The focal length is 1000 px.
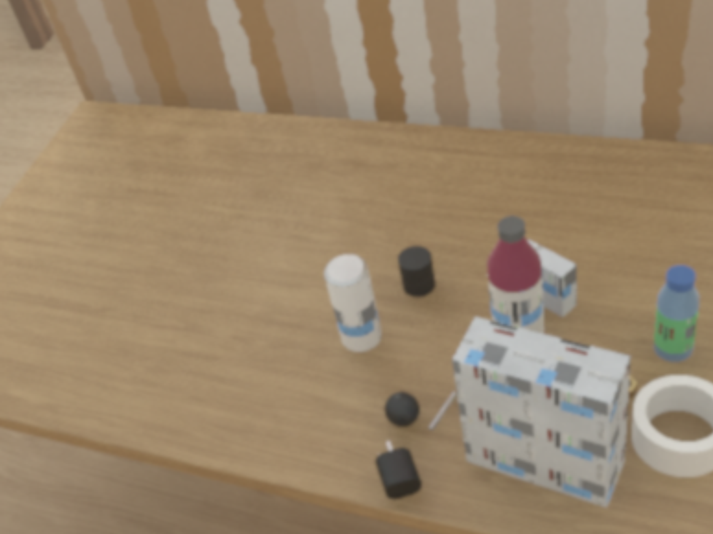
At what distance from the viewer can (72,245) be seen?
154.1cm

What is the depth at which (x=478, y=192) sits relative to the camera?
4.835 ft

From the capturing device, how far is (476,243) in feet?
4.60

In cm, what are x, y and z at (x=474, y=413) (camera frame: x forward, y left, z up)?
(107.9, -12.5, -15.7)

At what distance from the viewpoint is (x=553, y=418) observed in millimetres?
1020

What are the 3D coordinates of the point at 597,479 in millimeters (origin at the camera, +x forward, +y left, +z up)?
(1062, -251, -223)

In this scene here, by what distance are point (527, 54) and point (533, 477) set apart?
650mm

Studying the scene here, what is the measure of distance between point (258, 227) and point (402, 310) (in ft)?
0.95

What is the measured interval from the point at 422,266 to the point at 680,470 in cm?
40.1

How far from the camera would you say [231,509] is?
1.89 metres

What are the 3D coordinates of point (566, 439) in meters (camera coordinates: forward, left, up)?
(1.035, -0.213, -0.176)

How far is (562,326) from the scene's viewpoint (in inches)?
50.24

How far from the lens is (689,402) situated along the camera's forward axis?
115.0 cm

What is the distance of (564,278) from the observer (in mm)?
1240

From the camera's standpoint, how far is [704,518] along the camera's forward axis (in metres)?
1.07
